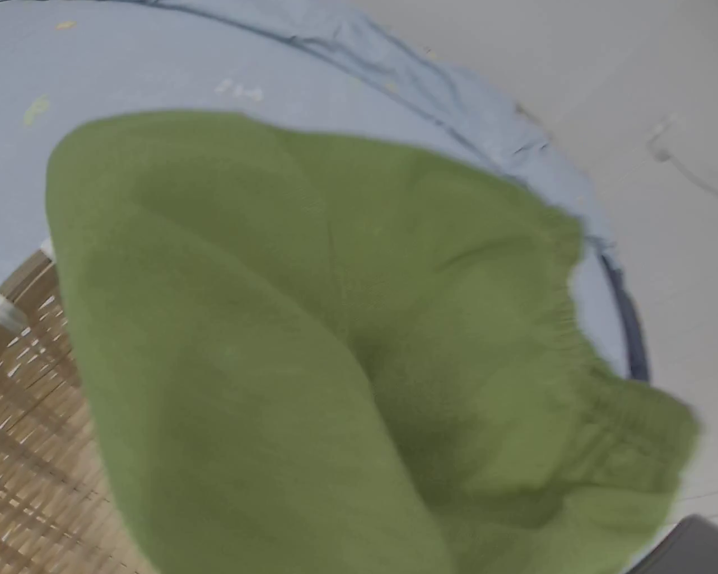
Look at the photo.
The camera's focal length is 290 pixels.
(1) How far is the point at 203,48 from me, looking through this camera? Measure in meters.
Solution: Maybe 0.271 m.
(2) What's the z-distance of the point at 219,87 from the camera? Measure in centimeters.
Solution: The depth is 24.8 cm.
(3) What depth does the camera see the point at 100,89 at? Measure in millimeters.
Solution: Roughly 173 mm from the viewpoint.
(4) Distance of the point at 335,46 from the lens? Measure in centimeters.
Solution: Estimated at 39.8 cm.
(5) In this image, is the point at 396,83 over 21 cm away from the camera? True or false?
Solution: True.
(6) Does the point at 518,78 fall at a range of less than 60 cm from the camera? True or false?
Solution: False.
